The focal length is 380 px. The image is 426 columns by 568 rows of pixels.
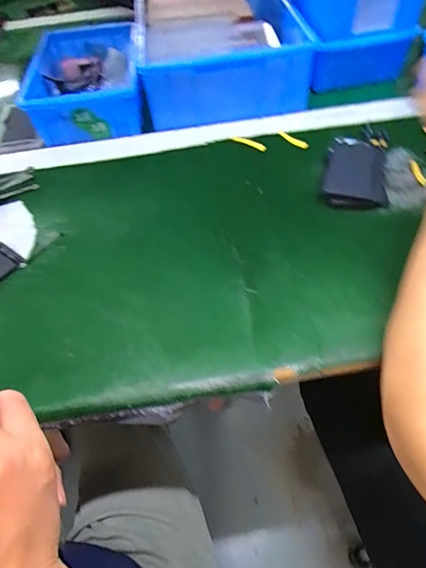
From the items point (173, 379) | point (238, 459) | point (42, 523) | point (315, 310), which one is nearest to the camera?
point (42, 523)

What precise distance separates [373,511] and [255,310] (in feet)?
1.006

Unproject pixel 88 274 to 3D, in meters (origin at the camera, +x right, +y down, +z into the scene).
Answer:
(-0.116, -0.009, 0.356)

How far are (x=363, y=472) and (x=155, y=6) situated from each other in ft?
2.185

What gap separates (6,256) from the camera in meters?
0.368

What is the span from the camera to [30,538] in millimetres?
144

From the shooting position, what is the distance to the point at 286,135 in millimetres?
450

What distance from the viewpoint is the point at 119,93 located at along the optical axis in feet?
1.418

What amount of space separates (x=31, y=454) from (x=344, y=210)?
0.341 meters

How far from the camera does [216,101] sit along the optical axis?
0.471 metres

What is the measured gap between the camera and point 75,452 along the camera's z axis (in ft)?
1.513

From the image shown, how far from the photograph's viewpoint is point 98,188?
1.434 feet

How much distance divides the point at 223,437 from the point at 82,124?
71.6cm

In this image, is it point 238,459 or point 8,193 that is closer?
point 8,193

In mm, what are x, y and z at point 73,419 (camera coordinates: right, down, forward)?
(-104, 102, 285)

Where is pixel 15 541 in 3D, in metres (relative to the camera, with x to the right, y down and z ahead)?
(-0.072, 0.094, 0.139)

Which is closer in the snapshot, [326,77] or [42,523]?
[42,523]

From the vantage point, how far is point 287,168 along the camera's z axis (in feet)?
1.370

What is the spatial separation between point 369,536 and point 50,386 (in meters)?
0.396

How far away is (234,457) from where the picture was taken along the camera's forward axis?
0.885m

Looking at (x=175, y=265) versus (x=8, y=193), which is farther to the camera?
(x=8, y=193)

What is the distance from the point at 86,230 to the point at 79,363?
0.149m

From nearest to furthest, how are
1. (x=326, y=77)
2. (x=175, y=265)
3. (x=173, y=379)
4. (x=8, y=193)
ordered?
(x=173, y=379) < (x=175, y=265) < (x=8, y=193) < (x=326, y=77)
